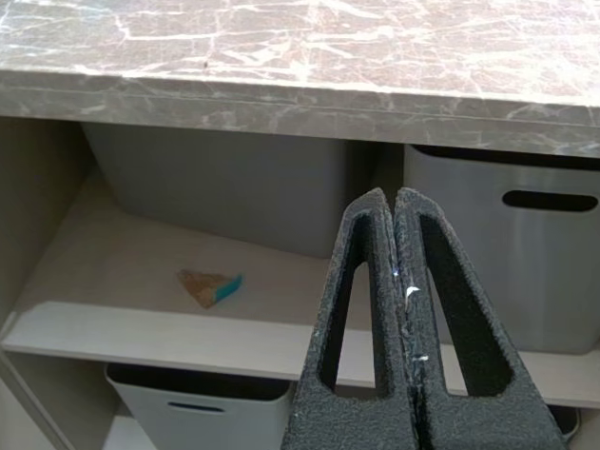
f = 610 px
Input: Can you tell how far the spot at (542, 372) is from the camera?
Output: It's roughly 68.4 cm from the lens.
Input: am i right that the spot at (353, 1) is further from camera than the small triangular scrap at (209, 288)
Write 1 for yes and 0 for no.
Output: 0
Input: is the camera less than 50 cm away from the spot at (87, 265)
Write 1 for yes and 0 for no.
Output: 0
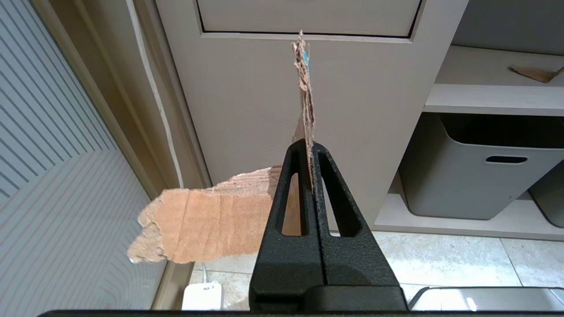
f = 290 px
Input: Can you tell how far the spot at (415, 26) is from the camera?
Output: It's roughly 38.9 cm from the lens.
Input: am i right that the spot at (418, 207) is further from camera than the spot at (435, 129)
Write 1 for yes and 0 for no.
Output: 1
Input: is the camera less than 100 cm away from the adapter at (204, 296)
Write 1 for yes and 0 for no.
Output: 1
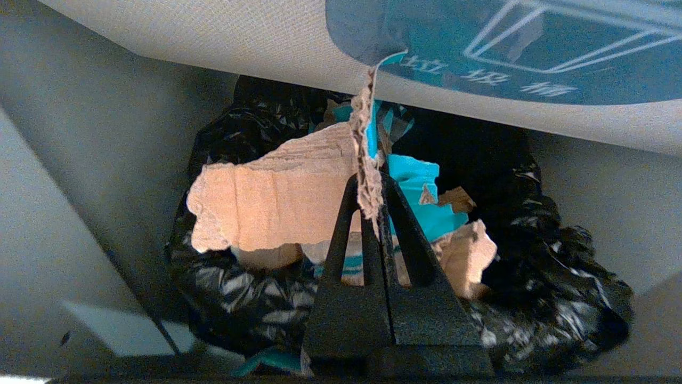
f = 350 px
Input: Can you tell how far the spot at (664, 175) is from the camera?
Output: It's roughly 25.0 cm from the lens.
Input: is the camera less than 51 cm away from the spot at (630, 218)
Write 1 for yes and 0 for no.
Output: 1
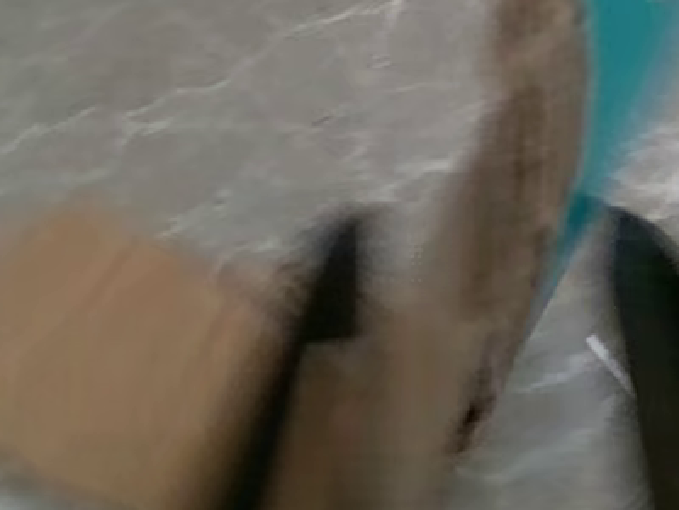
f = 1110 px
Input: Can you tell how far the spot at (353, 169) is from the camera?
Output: It's roughly 22.2 cm from the lens.
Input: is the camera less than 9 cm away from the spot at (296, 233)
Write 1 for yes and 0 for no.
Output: 0
